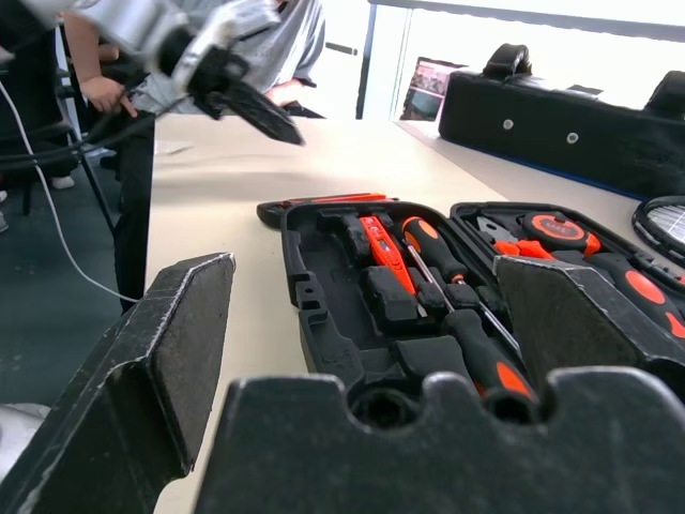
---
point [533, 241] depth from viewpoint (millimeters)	333
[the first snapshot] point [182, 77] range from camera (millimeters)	367
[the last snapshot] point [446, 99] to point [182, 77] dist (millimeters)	393
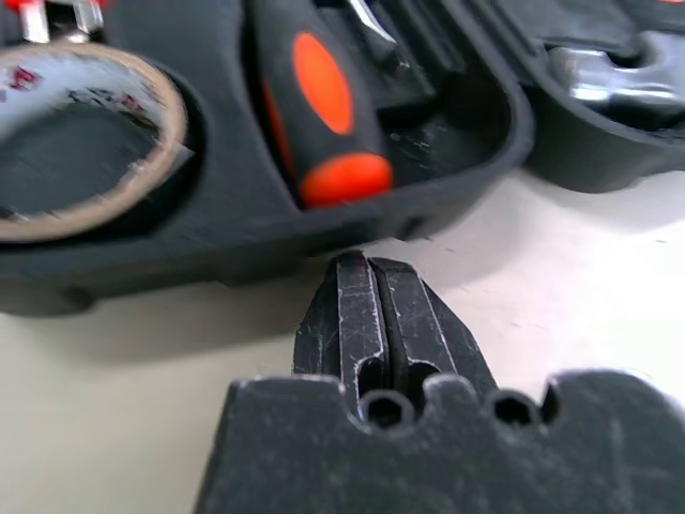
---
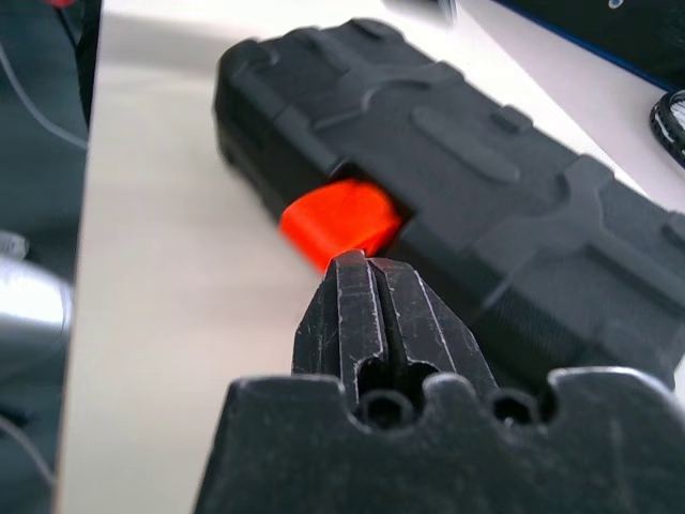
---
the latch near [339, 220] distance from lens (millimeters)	152
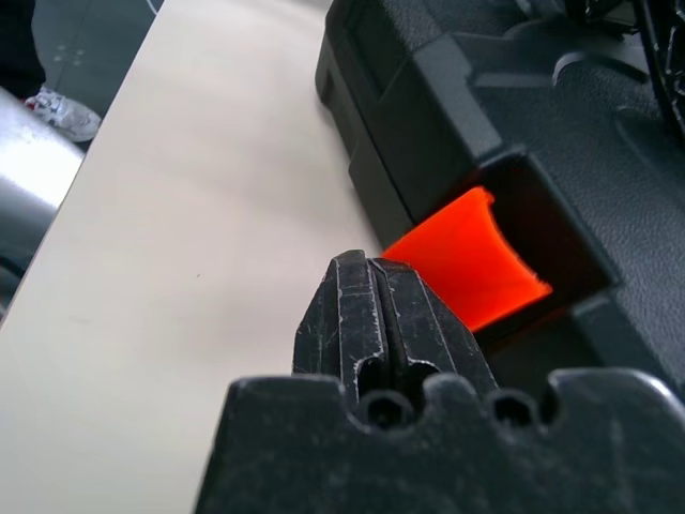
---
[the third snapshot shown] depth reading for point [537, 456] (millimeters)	50
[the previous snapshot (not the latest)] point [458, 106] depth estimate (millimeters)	219
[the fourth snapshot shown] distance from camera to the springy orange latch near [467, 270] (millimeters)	87
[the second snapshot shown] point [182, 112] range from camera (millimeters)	90
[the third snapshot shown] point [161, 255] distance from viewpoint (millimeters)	181
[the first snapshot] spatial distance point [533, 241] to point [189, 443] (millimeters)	322
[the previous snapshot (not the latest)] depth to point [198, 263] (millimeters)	182
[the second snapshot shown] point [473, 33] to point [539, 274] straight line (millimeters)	69
